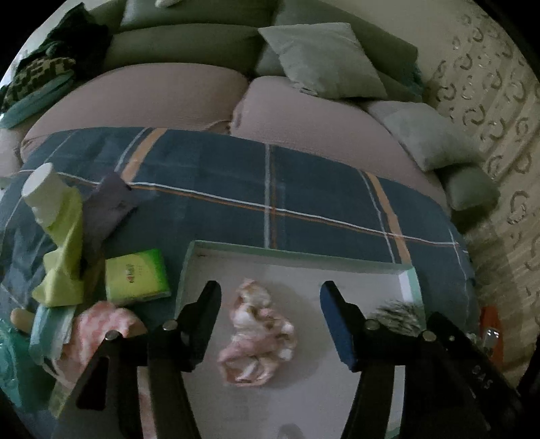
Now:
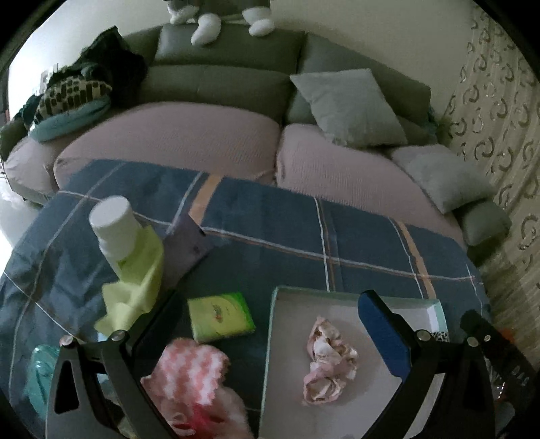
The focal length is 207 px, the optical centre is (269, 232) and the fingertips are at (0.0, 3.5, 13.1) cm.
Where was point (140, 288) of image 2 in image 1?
[62, 251]
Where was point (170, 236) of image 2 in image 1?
[94, 195]
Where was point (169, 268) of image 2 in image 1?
[93, 227]
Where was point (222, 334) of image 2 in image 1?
[135, 296]
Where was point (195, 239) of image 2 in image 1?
[121, 196]
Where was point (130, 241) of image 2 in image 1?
[55, 206]
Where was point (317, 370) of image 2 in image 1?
[233, 346]
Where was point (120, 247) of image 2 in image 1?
[48, 212]
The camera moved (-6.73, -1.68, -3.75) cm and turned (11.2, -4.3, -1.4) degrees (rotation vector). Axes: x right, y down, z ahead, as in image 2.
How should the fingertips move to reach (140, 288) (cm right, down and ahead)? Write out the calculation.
In image 1: (62, 251)
Lens distortion: too large to triangulate
Depth ~ 17.2 cm
Right of the camera ~ -12.8 cm
Down from the camera ~ 5.6 cm
Offset = (right, down, depth) - fingertips = (-12.8, 5.6, 17.2) - (0.0, 3.5, 13.1) = (-12.8, 2.1, 4.1) cm
Would closing now pinch that exact spot? no
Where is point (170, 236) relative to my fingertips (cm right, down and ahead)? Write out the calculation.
In image 1: (94, 195)
Lens distortion: too large to triangulate
Depth ~ 23.3 cm
Right of the camera ~ -12.1 cm
Down from the camera ~ 0.5 cm
Offset = (right, down, depth) - fingertips = (-12.1, 0.5, 23.3) - (0.0, 3.5, 13.1) = (-12.1, -3.0, 10.2) cm
Would closing now pinch that exact spot? no
